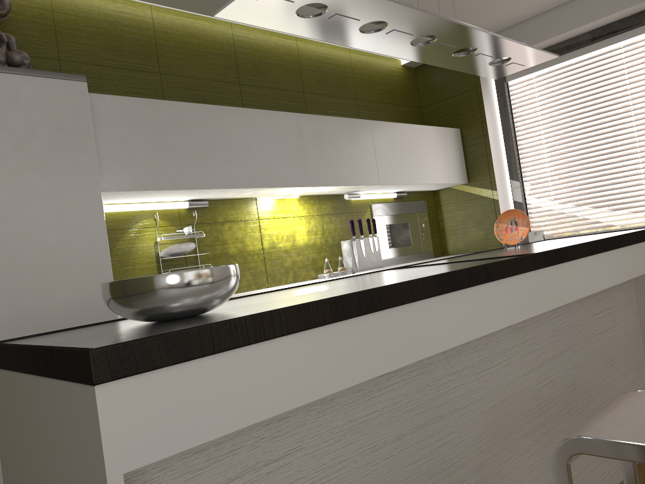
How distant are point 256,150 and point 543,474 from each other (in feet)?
6.59

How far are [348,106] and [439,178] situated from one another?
0.85 m

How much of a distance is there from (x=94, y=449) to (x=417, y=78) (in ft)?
14.1

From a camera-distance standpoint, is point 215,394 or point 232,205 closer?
point 215,394

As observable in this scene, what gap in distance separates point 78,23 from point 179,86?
58 centimetres

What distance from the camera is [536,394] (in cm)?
214

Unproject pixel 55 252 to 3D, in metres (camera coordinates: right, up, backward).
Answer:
(-1.00, -0.04, -2.10)

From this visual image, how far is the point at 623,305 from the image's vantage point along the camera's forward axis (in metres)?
2.85

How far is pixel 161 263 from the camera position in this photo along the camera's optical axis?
9.50 feet

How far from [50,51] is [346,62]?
2085mm

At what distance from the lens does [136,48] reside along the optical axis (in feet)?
9.65

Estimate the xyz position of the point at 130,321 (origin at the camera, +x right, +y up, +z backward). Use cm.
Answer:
(-49, -20, -144)

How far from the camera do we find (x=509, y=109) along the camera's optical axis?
4.26 m

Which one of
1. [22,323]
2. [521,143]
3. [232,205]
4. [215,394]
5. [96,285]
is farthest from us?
[521,143]

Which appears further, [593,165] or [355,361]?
[593,165]

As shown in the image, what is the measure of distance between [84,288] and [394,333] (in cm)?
138

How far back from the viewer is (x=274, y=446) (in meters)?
1.29

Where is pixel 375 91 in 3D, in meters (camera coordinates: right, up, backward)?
(0.41, 1.15, -4.25)

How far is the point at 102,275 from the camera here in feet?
7.26

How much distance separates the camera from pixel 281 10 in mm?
1708

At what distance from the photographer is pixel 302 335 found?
1120 millimetres

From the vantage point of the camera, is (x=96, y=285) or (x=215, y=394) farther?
(x=96, y=285)

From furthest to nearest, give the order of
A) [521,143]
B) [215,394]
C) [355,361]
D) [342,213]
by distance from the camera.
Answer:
1. [521,143]
2. [342,213]
3. [355,361]
4. [215,394]
